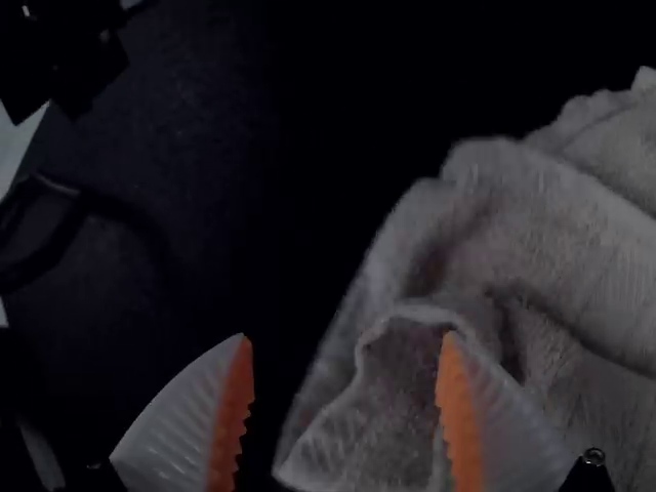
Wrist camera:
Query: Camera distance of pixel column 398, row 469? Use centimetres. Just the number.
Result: 18
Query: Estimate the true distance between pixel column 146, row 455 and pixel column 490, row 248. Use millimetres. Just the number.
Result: 128
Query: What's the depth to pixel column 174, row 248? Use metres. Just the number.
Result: 0.30
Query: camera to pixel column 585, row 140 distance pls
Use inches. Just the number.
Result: 7
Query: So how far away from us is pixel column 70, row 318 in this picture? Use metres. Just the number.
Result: 0.35
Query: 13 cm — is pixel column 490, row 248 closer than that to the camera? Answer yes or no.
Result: No.
